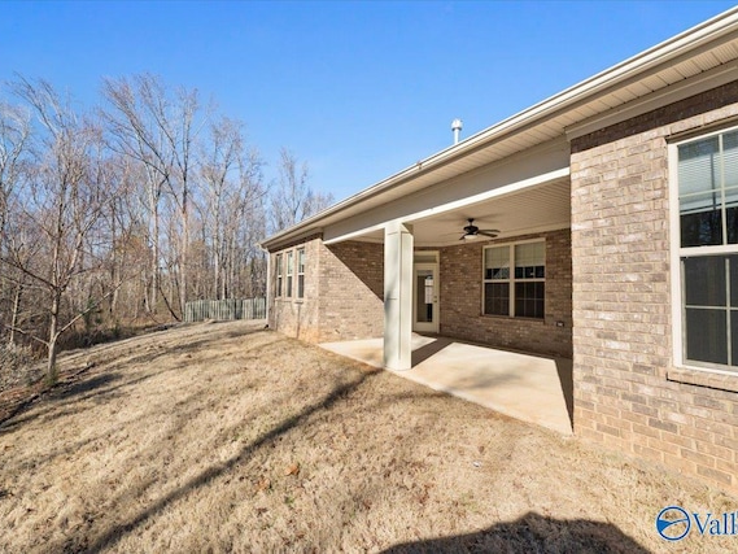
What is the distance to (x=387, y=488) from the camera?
317cm

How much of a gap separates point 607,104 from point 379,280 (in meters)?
7.88

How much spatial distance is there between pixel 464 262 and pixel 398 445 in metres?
7.32

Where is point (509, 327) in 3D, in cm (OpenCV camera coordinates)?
(354, 128, 909)

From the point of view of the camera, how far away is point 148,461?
13.4 ft

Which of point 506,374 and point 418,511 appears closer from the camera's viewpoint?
point 418,511

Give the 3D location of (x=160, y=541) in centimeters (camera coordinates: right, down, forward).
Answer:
(-162, 207, 287)

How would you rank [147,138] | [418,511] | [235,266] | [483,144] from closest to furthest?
[418,511]
[483,144]
[147,138]
[235,266]

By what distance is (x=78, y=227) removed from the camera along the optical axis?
7.85 metres

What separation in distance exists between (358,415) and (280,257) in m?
9.43

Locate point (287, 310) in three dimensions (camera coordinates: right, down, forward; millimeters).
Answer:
(-2731, 1139, 12292)

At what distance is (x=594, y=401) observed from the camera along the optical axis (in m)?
3.47

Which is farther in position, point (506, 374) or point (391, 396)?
point (506, 374)

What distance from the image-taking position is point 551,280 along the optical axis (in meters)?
8.12

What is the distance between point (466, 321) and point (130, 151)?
24074 mm

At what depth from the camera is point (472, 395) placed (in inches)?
202

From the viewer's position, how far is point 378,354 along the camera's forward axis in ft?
26.8

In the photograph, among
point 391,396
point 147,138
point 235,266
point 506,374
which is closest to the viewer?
point 391,396

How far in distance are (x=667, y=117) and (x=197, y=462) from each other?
563 centimetres

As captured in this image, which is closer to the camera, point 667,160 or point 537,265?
point 667,160

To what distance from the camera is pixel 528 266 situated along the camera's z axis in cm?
882

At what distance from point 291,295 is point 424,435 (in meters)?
8.85

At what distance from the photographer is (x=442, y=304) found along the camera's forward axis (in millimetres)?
11047
